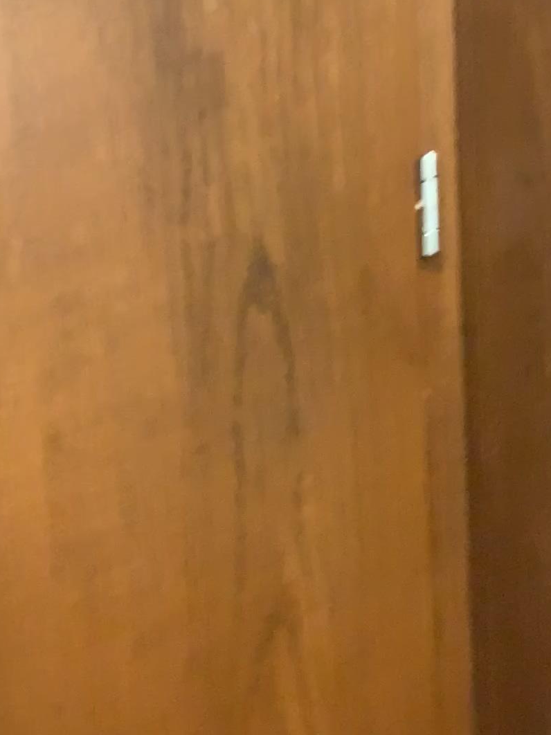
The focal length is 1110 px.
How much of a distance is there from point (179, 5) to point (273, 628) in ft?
1.74

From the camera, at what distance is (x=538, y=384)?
927 millimetres

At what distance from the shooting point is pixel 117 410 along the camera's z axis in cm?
90

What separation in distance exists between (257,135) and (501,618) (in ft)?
1.55

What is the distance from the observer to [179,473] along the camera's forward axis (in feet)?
3.04

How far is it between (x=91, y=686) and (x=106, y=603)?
0.07 metres

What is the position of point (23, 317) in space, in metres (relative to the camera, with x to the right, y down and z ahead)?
(-0.19, -0.04, 0.86)

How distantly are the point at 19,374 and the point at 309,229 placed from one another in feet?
0.87

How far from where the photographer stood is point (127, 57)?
2.82 feet

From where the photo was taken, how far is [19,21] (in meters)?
0.83

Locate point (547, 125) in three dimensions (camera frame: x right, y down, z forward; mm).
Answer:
(212, -188, 847)

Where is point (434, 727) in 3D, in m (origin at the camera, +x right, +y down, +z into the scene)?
(0.15, 0.34, 1.05)

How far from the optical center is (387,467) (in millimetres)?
990

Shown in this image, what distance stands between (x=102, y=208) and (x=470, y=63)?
0.33m

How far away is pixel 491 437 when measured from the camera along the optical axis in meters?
0.94

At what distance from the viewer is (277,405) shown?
0.95 meters

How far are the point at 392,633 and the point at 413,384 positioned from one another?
23 centimetres

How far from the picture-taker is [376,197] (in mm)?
953
